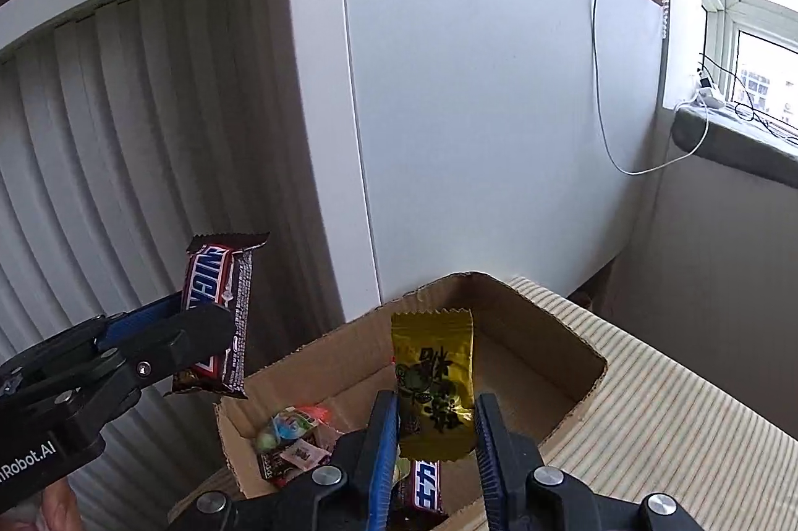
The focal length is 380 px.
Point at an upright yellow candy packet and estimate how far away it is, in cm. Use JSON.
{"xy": [432, 386], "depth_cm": 11.3}
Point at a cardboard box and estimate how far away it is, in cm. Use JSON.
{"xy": [578, 373], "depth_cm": 29.1}
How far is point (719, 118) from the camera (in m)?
0.511
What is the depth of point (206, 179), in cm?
28.5
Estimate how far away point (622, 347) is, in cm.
35.1
